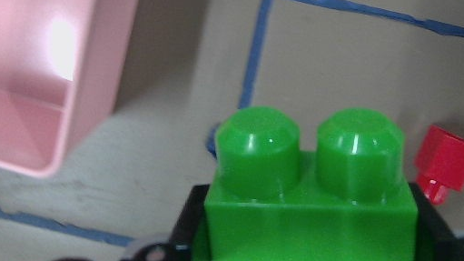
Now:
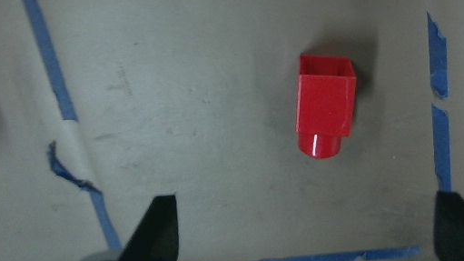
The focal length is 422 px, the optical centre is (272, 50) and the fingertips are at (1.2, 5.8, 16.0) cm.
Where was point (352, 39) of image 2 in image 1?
out of view
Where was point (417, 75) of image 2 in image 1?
out of view
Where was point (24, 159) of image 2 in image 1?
[188, 128]
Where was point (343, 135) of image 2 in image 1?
[456, 189]
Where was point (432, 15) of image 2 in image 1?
out of view
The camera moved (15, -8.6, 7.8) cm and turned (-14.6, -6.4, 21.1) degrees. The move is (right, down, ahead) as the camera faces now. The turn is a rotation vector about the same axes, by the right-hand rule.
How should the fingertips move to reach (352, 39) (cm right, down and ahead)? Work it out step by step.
In image 1: out of view, so can't triangulate
Depth by eye ≈ 25.1 cm
Right of the camera = (x - centre x) * depth / focal length = (352 - 272) * 25.1 / 422 = 4.8 cm
Down from the camera = (y - centre y) * depth / focal length = (39 - 50) * 25.1 / 422 = -0.7 cm
From the fingertips = (right, down, depth) - fingertips = (4.8, -0.7, 25.1) - (1.2, 5.8, 16.0) = (3.6, -6.5, 9.1) cm
Between the fingers? no
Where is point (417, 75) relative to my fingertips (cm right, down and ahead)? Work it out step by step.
In image 1: out of view, so can't triangulate
Depth by eye ≈ 25.5 cm
Right of the camera = (x - centre x) * depth / focal length = (417 - 272) * 25.5 / 422 = 8.8 cm
Down from the camera = (y - centre y) * depth / focal length = (75 - 50) * 25.5 / 422 = 1.5 cm
From the fingertips = (right, down, depth) - fingertips = (8.8, 1.5, 25.5) - (1.2, 5.8, 16.0) = (7.6, -4.3, 9.5) cm
Between the fingers? no
